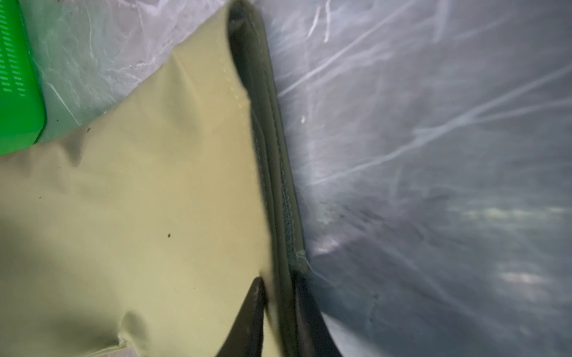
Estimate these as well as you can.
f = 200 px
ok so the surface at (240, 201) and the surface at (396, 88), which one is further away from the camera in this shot the surface at (240, 201)
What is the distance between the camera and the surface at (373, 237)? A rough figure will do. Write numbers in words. eight centimetres
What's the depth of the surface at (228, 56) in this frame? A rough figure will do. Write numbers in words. eight centimetres
